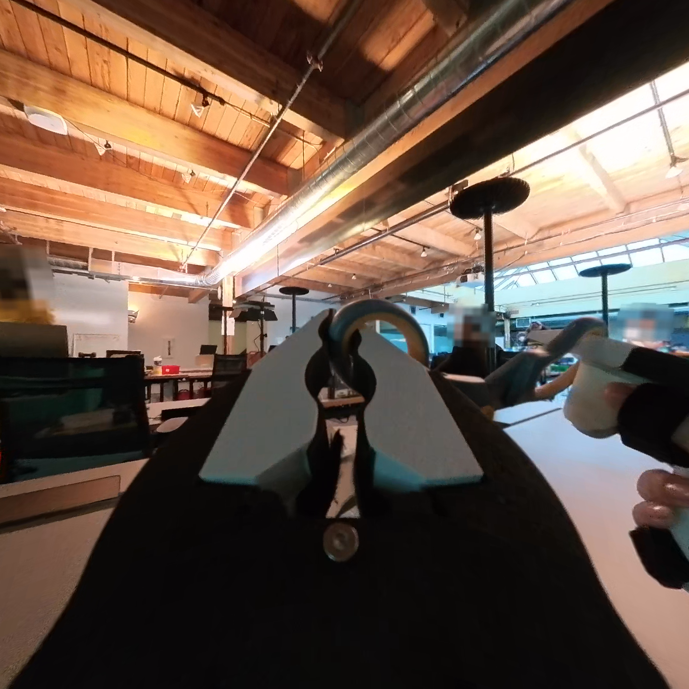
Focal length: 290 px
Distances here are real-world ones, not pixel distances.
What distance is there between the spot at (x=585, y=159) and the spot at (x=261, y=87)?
Approx. 3549 millimeters.

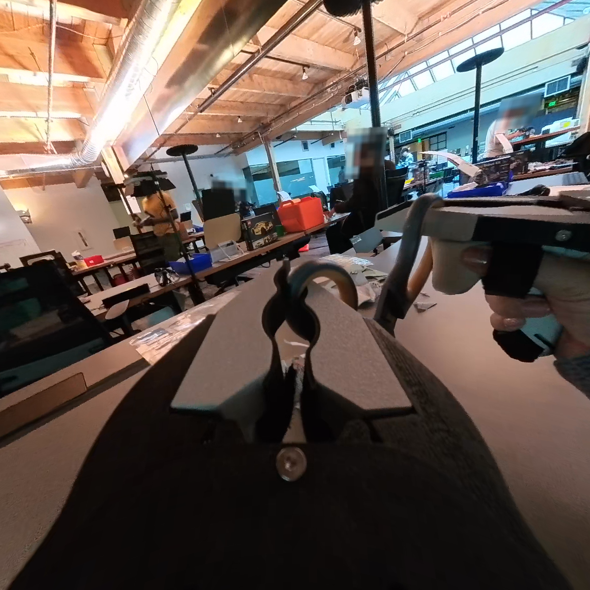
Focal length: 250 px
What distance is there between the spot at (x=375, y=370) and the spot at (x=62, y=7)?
Approx. 4148 millimeters.

